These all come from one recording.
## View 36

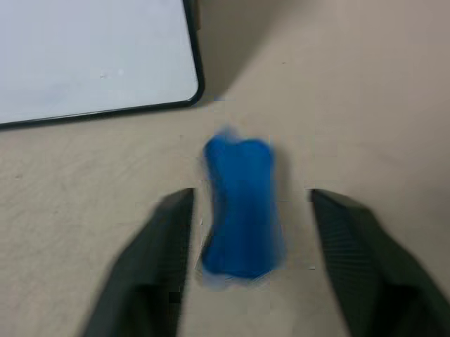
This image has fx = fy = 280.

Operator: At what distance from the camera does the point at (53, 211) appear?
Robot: About 0.151 meters.
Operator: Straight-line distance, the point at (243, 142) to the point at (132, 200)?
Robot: ~0.067 meters
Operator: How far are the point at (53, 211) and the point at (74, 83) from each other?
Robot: Straight line: 0.071 meters.
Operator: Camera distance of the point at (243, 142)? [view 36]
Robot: Approximately 0.146 meters.
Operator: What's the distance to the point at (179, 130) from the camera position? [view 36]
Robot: Close to 0.162 meters.
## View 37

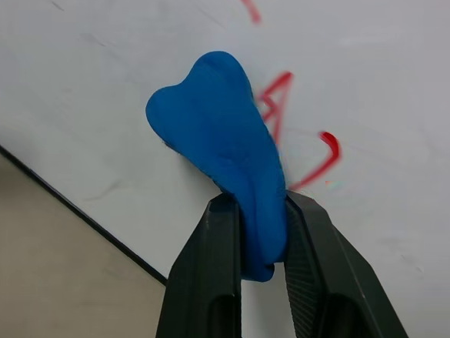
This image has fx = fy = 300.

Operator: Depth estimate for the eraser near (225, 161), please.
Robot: 0.096 meters or so.
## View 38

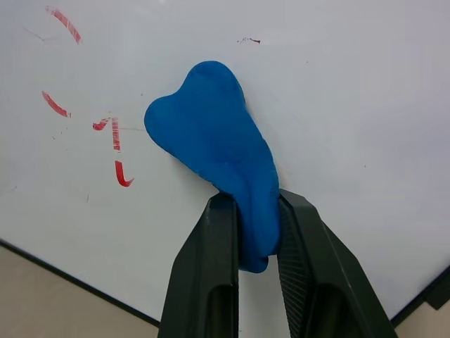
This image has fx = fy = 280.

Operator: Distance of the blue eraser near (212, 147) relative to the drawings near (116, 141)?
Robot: Close to 0.049 meters.
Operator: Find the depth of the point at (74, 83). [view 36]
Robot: It's about 0.148 meters away.
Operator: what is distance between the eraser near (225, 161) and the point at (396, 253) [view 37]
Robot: I'd say 0.070 meters.
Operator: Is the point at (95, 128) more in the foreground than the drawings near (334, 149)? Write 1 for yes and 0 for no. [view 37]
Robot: 0
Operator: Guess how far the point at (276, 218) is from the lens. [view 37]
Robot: 0.084 meters or so.
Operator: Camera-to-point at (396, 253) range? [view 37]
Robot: Its depth is about 0.108 meters.
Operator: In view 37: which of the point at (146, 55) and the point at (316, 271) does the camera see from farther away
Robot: The more distant is the point at (146, 55).
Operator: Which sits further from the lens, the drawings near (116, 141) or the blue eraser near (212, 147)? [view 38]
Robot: That's the drawings.
